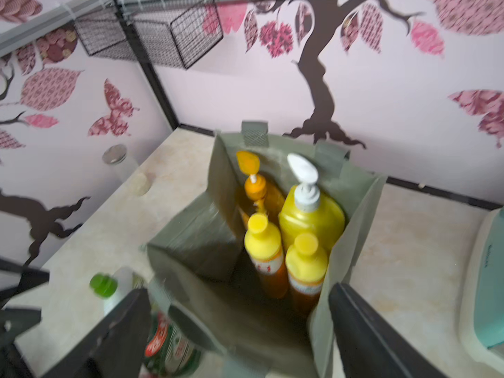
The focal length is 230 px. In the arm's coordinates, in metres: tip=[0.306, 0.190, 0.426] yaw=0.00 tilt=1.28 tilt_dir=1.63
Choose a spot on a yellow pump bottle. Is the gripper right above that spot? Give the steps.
Yellow pump bottle: at (312, 213)
Where the gripper would land: (278, 368)
Error right in the image ≈ 0.063 m
Error up in the image ≈ 0.163 m
Image right, in the arm's axes = (cos(yaw), sin(yaw)) = (cos(0.00), sin(0.00)) = (1.000, 0.000)
Image up, in the arm's axes = (-sin(yaw), cos(yaw)) = (0.000, 1.000)
Move = error right · image right + error up · image up = 0.063 · (1.000, 0.000) + 0.163 · (0.000, 1.000) = (0.063, 0.163) m
New position = tip + move = (0.306, 0.190) + (0.063, 0.163) = (0.369, 0.353) m
Length of the move = √(0.063² + 0.163²) = 0.175 m
Lined up (within 0.02 m)? 0.175 ≥ 0.02, so no
